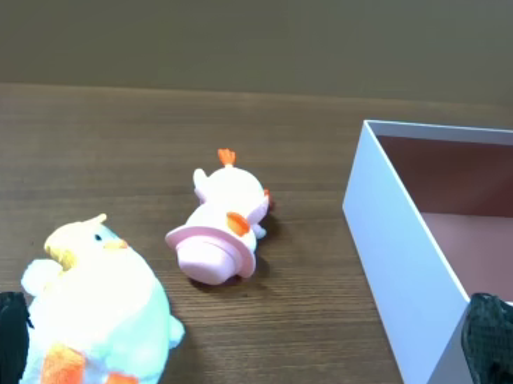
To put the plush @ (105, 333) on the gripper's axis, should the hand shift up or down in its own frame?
In the end effector's frame, pointing straight at the plush @ (105, 333) requires the gripper to move down.
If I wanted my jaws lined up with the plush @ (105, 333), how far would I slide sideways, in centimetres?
The left/right displacement of the plush @ (105, 333) relative to the tool tip is 6.6 cm left.
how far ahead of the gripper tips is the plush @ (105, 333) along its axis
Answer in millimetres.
The along-axis distance from the fingertips to the plush @ (105, 333) works out to 81 mm.
